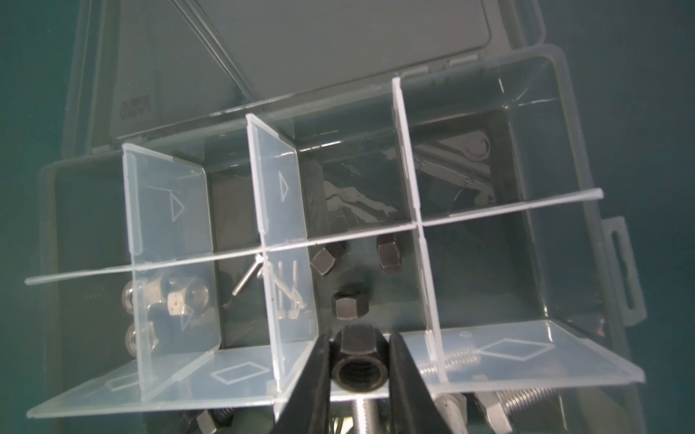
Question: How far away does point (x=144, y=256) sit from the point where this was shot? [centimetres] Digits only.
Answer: 13.0

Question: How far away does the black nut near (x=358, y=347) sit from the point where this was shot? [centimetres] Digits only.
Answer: 8.4

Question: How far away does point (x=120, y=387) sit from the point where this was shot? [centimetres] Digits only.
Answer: 14.1

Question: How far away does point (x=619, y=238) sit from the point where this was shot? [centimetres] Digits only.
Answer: 11.0

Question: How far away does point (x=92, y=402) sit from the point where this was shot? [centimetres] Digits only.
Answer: 13.1

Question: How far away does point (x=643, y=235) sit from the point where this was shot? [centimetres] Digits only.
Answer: 14.4

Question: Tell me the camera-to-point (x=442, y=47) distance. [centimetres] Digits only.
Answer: 16.2

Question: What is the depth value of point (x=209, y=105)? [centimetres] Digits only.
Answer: 18.7

